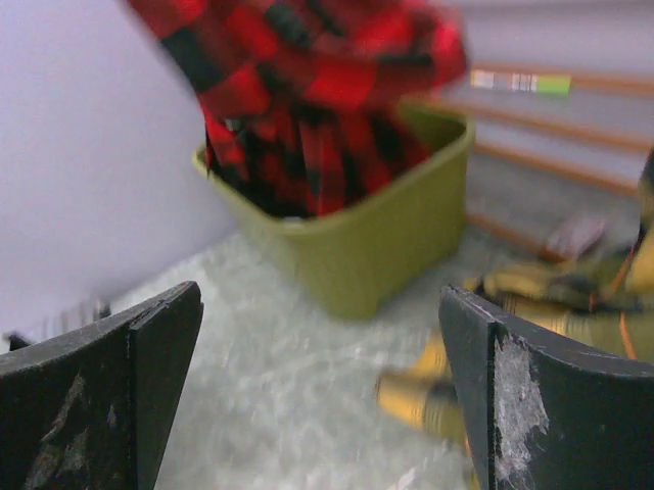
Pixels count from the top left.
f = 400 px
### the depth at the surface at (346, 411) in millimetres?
404

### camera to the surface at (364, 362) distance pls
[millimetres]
444

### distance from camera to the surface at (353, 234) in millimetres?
393

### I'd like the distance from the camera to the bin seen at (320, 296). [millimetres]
478

